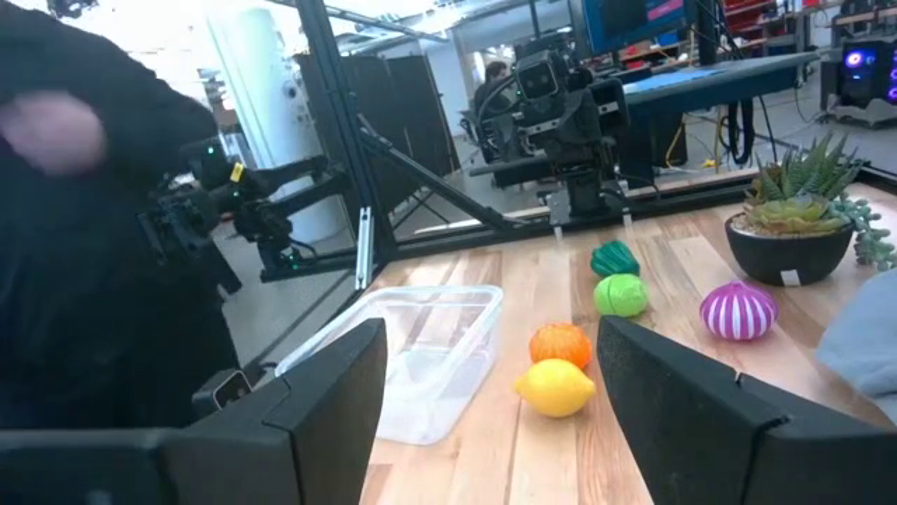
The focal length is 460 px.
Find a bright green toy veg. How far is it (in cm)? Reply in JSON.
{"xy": [621, 293], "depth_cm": 44.9}
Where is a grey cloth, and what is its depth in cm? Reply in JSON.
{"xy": [858, 345], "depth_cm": 30.2}
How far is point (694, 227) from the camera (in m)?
0.64
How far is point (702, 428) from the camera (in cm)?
6.9
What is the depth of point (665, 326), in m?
0.43
